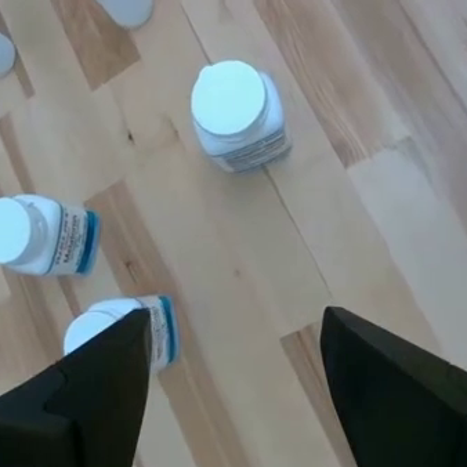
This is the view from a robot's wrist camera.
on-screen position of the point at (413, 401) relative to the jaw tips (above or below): below
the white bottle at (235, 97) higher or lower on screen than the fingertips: higher
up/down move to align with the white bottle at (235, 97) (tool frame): 5.0 cm up
